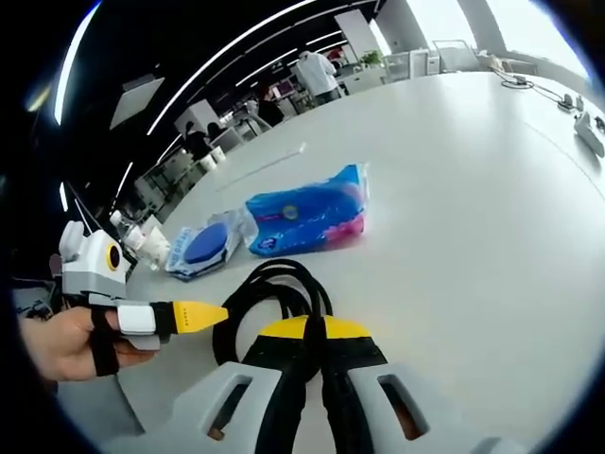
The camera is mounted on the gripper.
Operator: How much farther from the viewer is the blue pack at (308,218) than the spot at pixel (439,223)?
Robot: 71 mm
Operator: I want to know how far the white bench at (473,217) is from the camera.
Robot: 121 mm
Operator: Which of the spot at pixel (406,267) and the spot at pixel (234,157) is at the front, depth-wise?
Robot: the spot at pixel (406,267)
